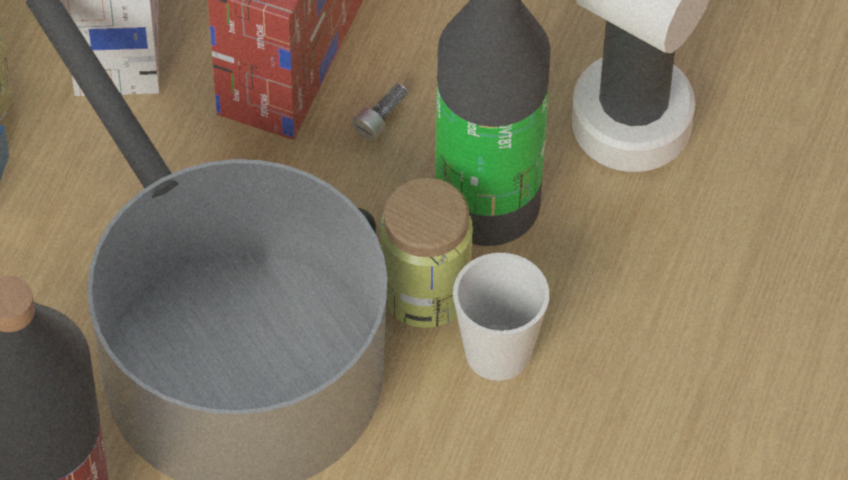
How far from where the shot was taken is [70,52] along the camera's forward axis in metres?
2.371

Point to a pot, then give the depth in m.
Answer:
(229, 304), 2.415 m

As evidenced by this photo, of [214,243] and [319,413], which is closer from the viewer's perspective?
[319,413]

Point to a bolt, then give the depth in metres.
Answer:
(376, 116), 2.481 metres

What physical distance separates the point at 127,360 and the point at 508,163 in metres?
0.298

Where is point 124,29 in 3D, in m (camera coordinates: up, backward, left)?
(0.150, -2.447, 0.213)

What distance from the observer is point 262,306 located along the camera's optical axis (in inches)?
95.05

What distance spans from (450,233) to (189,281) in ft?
0.692

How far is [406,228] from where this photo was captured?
2328 millimetres

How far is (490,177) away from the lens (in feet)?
7.785

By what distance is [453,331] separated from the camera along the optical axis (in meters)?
2.409

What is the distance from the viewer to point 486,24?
7.418 feet

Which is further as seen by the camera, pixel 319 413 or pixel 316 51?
pixel 316 51

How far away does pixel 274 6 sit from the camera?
237.4 cm

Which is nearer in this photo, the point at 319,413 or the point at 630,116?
the point at 319,413

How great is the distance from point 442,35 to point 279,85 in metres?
0.177

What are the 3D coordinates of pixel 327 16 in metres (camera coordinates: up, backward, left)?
(0.161, -2.472, 0.069)

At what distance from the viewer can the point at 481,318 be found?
2397 millimetres

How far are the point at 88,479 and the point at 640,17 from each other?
1.615 feet
